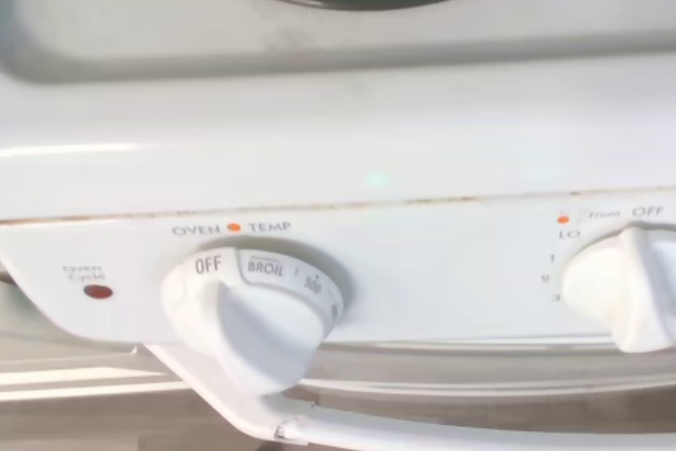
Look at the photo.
If I'm looking through this camera, how far away is the oven knob at (x=253, y=306)? A rough figure will do.
Answer: 29 cm.
Wider than 10 cm? I mean the oven knob at (x=253, y=306).
Answer: No.
